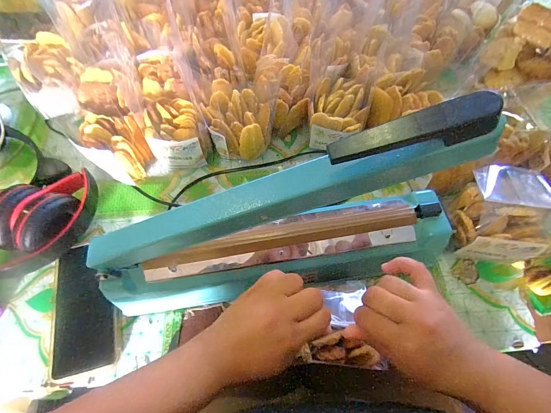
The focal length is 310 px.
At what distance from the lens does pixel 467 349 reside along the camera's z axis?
9.37 inches

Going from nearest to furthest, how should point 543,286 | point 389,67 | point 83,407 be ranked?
point 83,407 → point 543,286 → point 389,67

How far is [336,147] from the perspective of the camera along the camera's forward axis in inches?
8.67

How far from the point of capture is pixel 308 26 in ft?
1.600

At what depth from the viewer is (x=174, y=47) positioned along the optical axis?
0.478 metres

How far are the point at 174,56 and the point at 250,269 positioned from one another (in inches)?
13.71

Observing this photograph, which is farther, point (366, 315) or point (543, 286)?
point (543, 286)

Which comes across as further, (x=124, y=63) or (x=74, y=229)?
(x=124, y=63)

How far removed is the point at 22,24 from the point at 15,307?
2.309ft

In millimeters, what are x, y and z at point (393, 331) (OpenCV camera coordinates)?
(92, 97, 237)

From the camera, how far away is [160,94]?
0.453m

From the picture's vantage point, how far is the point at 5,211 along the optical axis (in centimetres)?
38.3

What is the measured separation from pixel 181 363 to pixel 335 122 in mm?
331

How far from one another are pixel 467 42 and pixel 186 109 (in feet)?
1.490

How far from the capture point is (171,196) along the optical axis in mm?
462

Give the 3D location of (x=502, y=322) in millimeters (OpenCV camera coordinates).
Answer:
(271, 139, 366)

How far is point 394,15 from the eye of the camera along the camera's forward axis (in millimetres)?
485

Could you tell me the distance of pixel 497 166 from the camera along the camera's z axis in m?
0.360

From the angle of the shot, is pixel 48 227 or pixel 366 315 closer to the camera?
pixel 366 315

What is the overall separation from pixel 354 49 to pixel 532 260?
380 mm

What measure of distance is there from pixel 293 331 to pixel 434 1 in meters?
0.556

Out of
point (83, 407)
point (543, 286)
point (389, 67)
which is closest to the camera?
point (83, 407)

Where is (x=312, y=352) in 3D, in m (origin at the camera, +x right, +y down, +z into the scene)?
(0.035, 0.141, 0.296)
